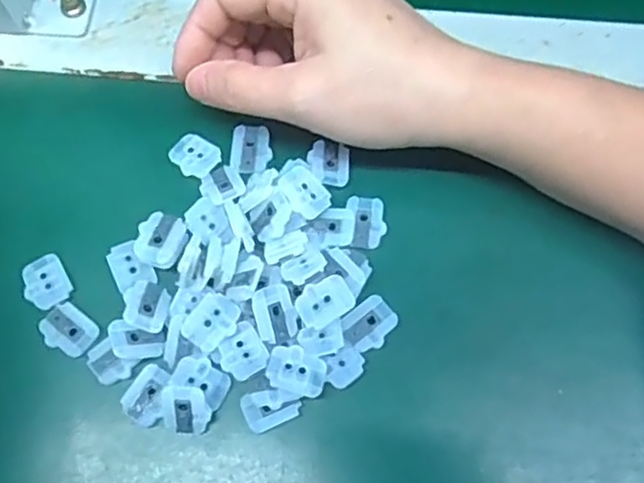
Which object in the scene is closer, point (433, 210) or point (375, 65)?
point (375, 65)

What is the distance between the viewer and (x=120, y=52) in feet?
1.017

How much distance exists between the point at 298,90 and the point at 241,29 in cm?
5.9

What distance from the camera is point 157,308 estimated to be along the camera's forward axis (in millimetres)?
261

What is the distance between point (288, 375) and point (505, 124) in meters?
0.121

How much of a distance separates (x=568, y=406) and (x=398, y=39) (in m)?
0.153

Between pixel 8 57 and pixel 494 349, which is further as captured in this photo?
pixel 8 57

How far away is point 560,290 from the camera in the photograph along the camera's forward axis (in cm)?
27.0

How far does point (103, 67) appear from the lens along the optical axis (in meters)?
0.307

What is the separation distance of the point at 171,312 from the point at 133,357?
0.023 metres

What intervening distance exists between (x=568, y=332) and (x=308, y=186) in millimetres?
120

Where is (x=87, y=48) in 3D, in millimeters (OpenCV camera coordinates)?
(-109, -90, 311)

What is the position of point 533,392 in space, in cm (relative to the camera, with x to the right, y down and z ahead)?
(8.2, 5.8, 25.8)

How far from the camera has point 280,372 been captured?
244 millimetres

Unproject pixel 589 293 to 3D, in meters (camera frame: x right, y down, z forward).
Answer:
(0.108, 0.021, 0.268)

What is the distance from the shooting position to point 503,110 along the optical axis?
0.241m

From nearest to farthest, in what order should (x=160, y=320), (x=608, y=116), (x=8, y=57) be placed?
(x=608, y=116)
(x=160, y=320)
(x=8, y=57)

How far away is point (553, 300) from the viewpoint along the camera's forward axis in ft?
0.882

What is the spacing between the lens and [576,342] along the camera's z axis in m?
0.264

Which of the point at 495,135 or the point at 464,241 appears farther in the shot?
the point at 464,241

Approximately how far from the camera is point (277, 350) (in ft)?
0.824

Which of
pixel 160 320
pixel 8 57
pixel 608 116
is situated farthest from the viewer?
pixel 8 57

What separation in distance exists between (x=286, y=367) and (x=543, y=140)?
0.125m
